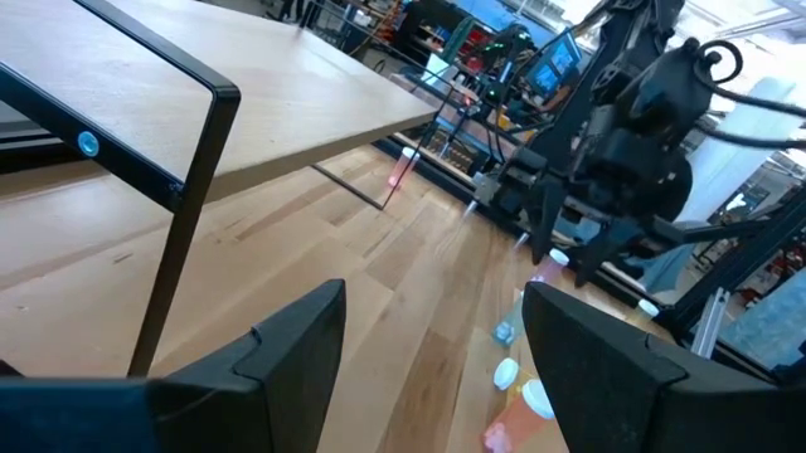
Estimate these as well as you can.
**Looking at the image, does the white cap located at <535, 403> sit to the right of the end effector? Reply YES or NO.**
YES

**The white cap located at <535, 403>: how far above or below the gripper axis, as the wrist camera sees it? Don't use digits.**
down: one hundred forty-five millimetres

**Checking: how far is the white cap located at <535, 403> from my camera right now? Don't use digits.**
two hundred seventy millimetres

